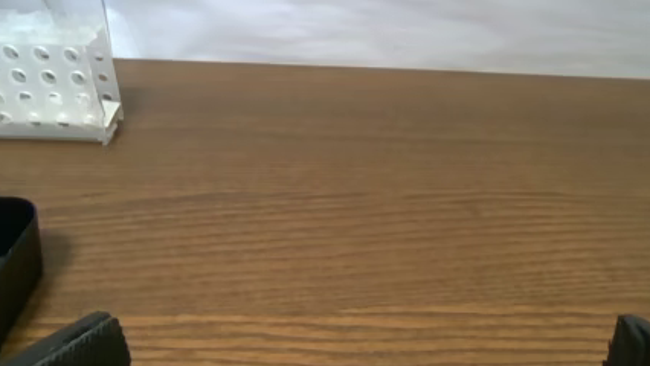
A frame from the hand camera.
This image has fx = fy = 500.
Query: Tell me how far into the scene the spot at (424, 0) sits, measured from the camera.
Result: Approximately 22.5 in.
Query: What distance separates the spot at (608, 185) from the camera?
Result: Around 16.8 in.
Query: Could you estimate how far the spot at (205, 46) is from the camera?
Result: Approximately 23.4 in.
